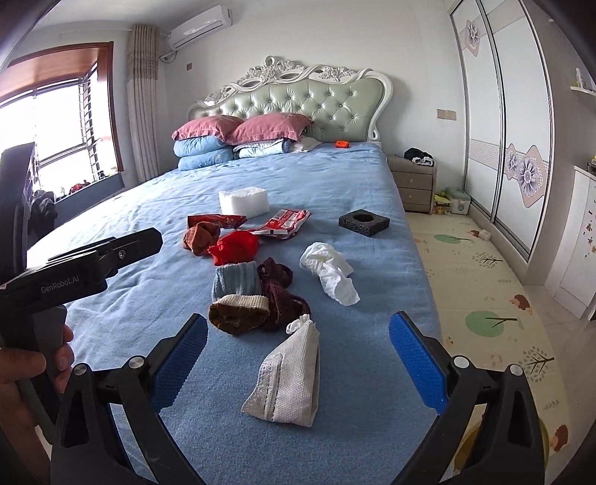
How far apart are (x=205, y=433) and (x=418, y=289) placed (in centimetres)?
25.3

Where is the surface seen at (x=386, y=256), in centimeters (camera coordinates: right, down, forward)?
(12.6, 0.7, 30.3)

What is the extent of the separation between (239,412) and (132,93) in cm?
279.2

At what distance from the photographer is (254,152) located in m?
1.643

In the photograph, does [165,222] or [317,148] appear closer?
[165,222]

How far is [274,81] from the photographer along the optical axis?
170.6 centimetres

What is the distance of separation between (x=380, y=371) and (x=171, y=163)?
2863 mm

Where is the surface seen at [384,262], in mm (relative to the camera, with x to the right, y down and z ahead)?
(116, 15, 290)

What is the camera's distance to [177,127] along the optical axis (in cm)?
219.8

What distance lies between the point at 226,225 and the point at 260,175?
0.553 meters

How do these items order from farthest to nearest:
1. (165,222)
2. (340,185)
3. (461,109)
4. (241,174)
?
(461,109) > (241,174) > (340,185) > (165,222)

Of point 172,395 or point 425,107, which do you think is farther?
point 425,107

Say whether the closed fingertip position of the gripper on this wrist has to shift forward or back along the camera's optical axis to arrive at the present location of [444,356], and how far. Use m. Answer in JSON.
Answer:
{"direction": "back", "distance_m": 0.063}

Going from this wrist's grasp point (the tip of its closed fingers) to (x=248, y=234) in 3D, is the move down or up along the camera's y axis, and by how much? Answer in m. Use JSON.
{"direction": "up", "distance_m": 0.056}

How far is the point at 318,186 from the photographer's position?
63.7 centimetres

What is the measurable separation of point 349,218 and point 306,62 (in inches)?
81.46

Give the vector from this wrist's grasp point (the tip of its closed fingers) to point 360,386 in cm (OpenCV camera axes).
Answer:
(4.5, 6.2, 1.2)

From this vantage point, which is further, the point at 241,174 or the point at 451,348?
the point at 241,174

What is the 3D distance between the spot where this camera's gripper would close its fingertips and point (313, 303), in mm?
102

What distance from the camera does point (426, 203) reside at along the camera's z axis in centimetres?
162.4

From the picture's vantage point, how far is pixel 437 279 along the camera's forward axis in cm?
97.8

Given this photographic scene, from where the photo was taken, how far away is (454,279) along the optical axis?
0.953 m

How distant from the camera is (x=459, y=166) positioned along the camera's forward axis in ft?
5.445

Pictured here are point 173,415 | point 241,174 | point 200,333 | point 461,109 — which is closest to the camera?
point 200,333

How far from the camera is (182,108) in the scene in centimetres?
207.2

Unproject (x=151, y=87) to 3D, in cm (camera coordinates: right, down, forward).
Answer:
(-164.3, -184.8, 169.0)

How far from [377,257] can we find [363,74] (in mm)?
1973
